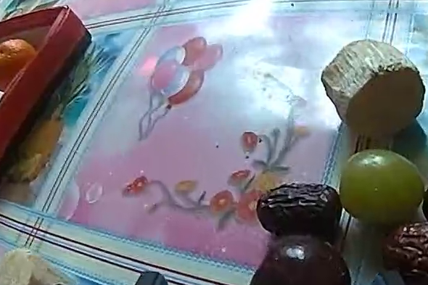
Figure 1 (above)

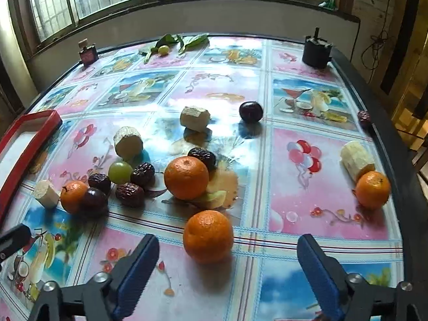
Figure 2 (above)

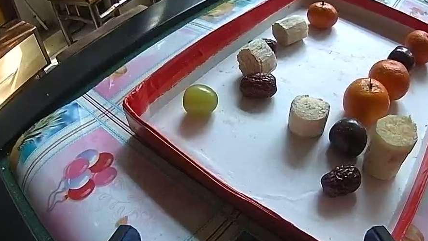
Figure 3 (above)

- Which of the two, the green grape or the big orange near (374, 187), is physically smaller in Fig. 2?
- the green grape
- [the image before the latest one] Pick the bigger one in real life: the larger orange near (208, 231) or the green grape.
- the larger orange
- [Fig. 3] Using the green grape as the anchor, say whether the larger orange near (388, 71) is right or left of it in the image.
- right
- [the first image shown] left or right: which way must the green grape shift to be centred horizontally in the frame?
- left
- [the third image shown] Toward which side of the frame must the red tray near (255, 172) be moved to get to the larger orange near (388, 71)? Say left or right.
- right
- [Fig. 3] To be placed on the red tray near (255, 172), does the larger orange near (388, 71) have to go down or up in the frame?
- down
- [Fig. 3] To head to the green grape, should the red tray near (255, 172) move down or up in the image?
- up
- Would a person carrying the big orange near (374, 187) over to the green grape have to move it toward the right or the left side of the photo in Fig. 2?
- left
